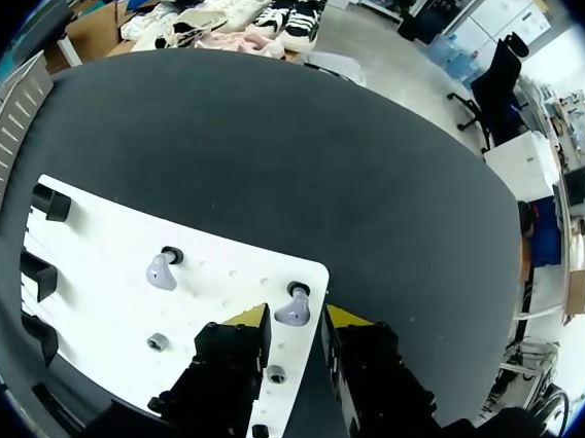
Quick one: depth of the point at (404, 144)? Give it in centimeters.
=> 18.3
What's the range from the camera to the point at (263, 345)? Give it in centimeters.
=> 7.9
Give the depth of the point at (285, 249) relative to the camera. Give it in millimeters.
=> 144
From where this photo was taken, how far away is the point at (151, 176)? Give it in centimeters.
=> 13.5
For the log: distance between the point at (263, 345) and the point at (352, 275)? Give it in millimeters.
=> 90
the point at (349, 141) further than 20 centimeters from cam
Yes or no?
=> no
